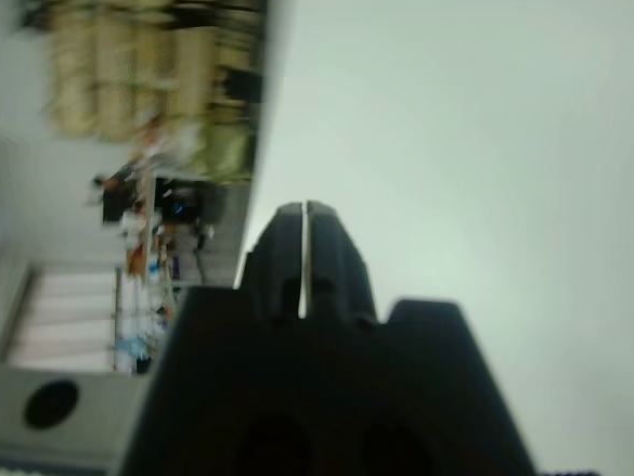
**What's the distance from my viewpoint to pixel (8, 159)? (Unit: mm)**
about 3253 millimeters

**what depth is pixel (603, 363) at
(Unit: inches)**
about 6.3 inches

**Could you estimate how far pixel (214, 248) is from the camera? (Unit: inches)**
about 153.5 inches

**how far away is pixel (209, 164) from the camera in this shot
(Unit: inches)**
about 103.0 inches

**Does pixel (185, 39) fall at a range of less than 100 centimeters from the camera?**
nope

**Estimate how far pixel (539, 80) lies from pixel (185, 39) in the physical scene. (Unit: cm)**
about 294.8 centimeters

